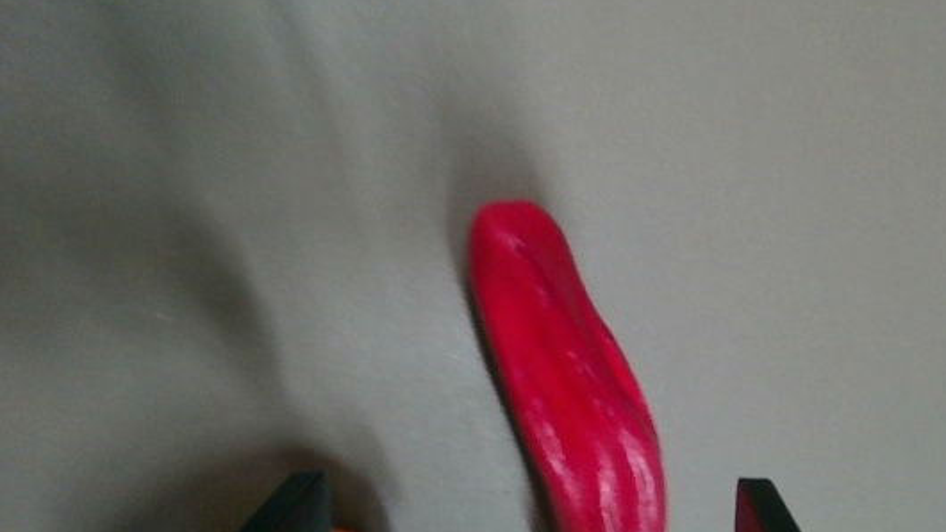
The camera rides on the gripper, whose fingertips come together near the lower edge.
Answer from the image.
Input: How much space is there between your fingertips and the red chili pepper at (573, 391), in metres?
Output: 0.033m
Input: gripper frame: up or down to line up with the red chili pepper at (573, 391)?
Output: up
